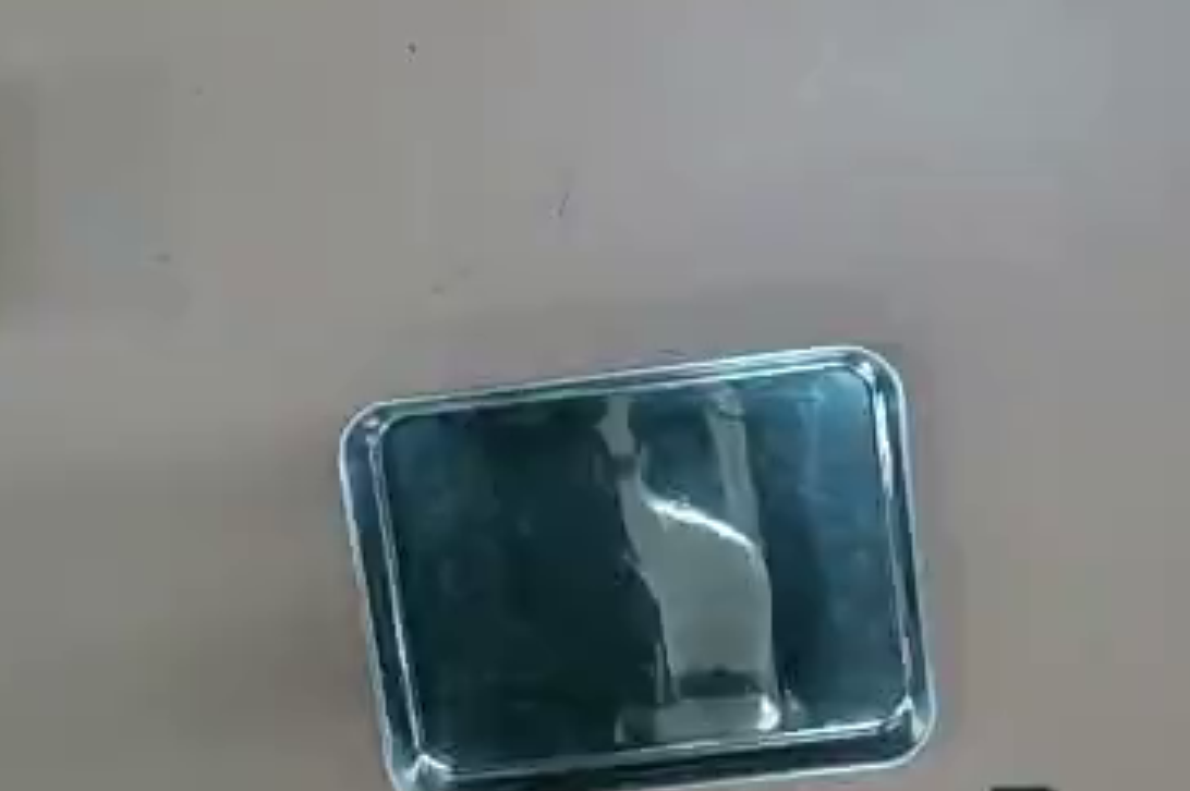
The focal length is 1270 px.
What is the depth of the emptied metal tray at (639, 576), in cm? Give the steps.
Real span ≈ 26.3 cm
Edge pixels: (368, 606), (915, 551)
Span in pixels = √((915 - 368)² + (606 - 551)²) = 550 px
Distance = focal length · real span / span in pixels = 1270 · 26.3 / 550 = 60.7 cm
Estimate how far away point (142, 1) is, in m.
0.589
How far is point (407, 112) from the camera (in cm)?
59.3
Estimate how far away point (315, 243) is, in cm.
60.0
